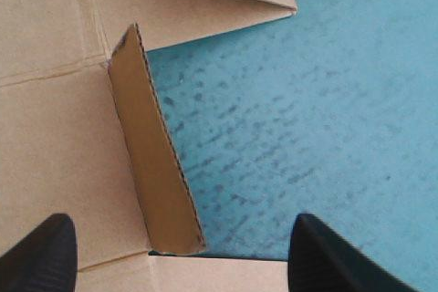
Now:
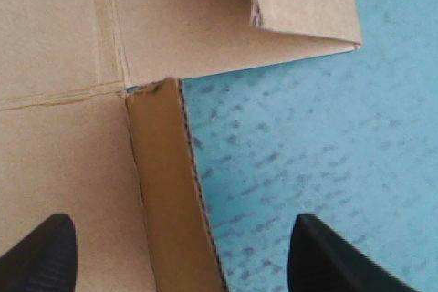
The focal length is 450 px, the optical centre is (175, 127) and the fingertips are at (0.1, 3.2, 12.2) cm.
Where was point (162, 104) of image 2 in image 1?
[129, 53]
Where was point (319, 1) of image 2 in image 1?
out of view
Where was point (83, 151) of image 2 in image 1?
[76, 114]
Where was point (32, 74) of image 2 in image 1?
[29, 53]
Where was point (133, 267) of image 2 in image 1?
[124, 206]
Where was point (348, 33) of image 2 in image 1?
out of view
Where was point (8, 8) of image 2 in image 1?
[6, 1]
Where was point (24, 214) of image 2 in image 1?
[31, 169]
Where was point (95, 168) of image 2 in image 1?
[87, 127]
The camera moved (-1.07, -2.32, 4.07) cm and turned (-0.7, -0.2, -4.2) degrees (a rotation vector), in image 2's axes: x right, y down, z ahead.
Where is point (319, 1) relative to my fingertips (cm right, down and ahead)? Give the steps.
Same point in image 1: out of view, so can't triangulate
Depth by eye ≈ 15.5 cm
Right of the camera = (x − centre x) × depth / focal length = (319 − 175) × 15.5 / 450 = 5.0 cm
Down from the camera = (y − centre y) × depth / focal length = (1 − 127) × 15.5 / 450 = -4.3 cm
From the fingertips = (right, down, depth) − fingertips = (5.0, -4.3, 15.5) − (0.1, 3.2, 12.2) = (4.9, -7.5, 3.3) cm
Would closing now pinch that exact spot? no
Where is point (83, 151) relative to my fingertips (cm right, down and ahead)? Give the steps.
Same point in image 1: (76, 114)
Lens distortion: small
Corrected for the turn = (76, 114) rotated by (0.7, 0.2, 4.2) degrees = (79, 101)
Parallax in y = 101 − 151 = -50 px
Pixels from centre = 101 − 127 = -26 px
Depth = (focal length × move down − pixels from centre × move ahead) / parallax = (450 × (-2.32) − (-26) × 4.07) / (-50) = (-1044 − (-105.82)) / (-50) = -938.18 / (-50) = 18.8 cm
Right of the camera = (x − centre x) × depth / focal length = (83 − 175) × 18.8 / 450 = -3.8 cm
Down from the camera = (y − centre y) × depth / focal length = (151 − 127) × 18.8 / 450 = 1.0 cm
From the fingertips = (right, down, depth) − fingertips = (-3.8, 1.0, 18.8) − (0.1, 3.2, 12.2) = (-3.9, -2.2, 6.6) cm
Would closing now pinch that exact spot? no
